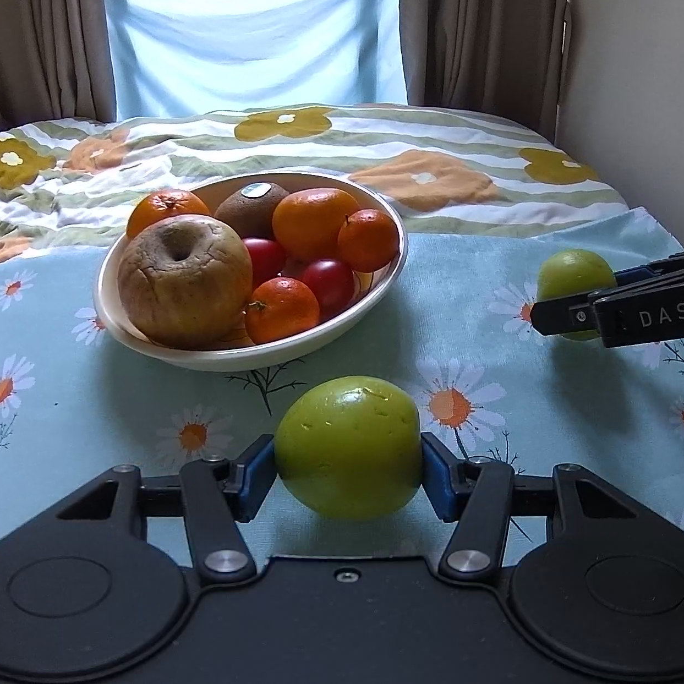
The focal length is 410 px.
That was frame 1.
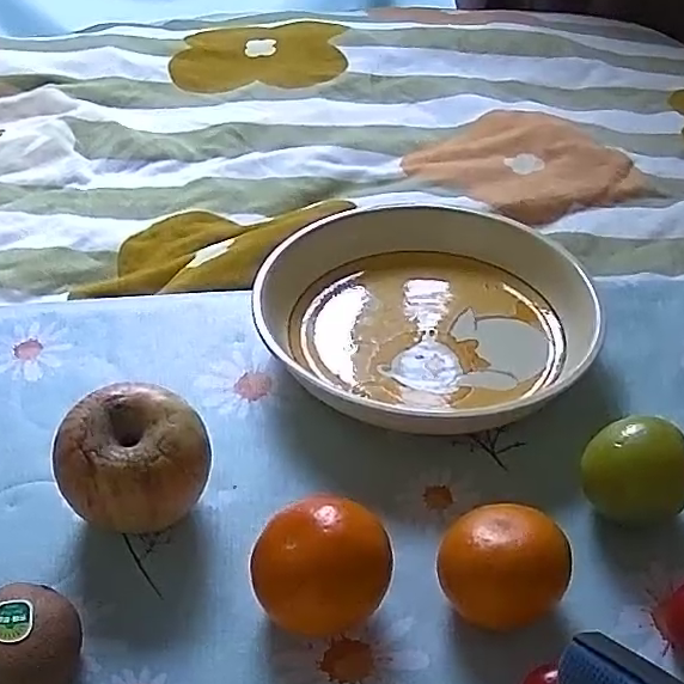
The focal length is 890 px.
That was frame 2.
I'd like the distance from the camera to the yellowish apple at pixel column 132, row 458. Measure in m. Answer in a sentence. Judging by eye, the yellowish apple at pixel column 132, row 458 is 0.39 m from the camera.
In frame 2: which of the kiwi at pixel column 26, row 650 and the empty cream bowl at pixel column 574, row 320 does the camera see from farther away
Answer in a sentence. Between the empty cream bowl at pixel column 574, row 320 and the kiwi at pixel column 26, row 650, the one that lies farther from the camera is the empty cream bowl.
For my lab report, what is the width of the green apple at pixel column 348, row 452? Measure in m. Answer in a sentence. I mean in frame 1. To grasp the green apple at pixel column 348, row 452, the gripper must open about 0.05 m.
